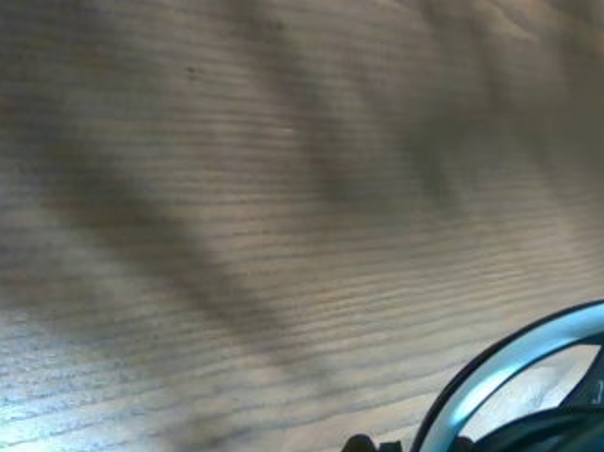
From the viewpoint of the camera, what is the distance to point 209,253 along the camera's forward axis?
204 mm

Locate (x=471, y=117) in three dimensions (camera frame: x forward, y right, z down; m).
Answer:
(0.277, 0.080, -0.052)

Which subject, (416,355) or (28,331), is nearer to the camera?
(28,331)

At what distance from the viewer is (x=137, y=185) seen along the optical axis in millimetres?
191

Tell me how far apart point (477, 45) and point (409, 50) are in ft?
0.154

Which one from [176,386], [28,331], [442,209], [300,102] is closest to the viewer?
[28,331]

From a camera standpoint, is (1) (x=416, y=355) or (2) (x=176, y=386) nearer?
(2) (x=176, y=386)

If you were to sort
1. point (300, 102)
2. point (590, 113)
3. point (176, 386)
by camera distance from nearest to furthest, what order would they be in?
point (176, 386) < point (300, 102) < point (590, 113)

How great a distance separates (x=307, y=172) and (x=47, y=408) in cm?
11.1

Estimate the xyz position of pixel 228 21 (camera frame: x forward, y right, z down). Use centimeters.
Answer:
(20.7, -2.3, -6.7)

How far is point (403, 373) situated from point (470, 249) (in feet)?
0.223

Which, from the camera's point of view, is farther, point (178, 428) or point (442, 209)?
point (442, 209)

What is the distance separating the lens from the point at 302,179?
223 mm

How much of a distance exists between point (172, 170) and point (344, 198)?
68mm

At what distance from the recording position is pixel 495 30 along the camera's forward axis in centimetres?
28.8

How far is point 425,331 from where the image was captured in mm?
261

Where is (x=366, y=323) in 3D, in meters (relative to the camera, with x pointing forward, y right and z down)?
(0.241, 0.027, 0.040)

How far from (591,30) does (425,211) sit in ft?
0.596

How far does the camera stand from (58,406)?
178 millimetres

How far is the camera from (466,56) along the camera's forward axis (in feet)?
0.903

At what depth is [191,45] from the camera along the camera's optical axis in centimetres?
20.0

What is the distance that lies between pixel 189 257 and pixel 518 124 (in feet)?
0.614

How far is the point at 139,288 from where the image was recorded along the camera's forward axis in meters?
0.191
